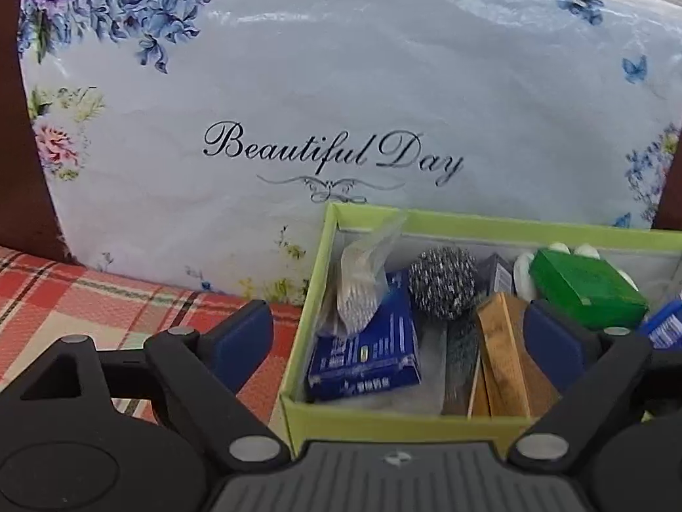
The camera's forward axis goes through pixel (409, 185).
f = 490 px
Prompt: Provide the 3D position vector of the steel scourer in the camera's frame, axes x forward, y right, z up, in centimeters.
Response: [28.7, 2.8, -5.9]

